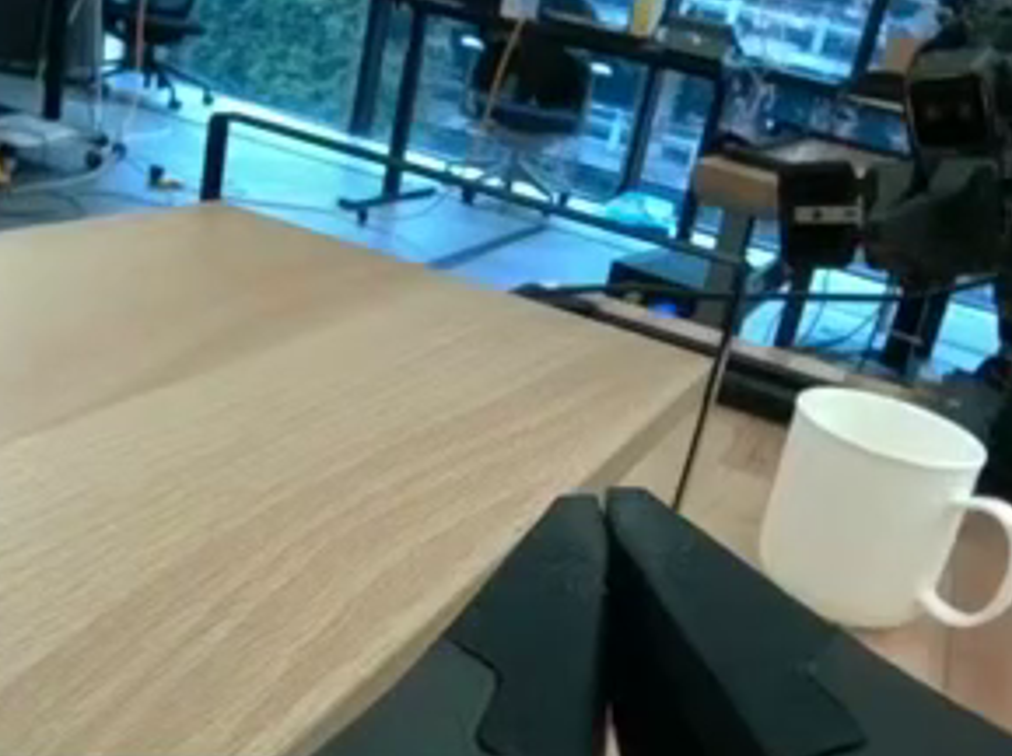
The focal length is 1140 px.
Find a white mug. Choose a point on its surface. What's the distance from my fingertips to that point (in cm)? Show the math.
Where the fingertips would meet: at (596, 542), depth ~ 11.0 cm
White mug: at (873, 502), depth ~ 49.9 cm
Forward = object depth - fingertip depth = 49.9 - 11.0 = 38.9 cm
Right of the fingertips ~ 15.8 cm
Down from the fingertips ~ 5.1 cm
Distance = sqrt(forward**2 + right**2 + down**2) = sqrt(38.9**2 + 15.8**2 + 5.1**2) = 42.3 cm
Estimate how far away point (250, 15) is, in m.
4.806
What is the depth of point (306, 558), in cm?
19.8
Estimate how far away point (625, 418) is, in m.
0.298
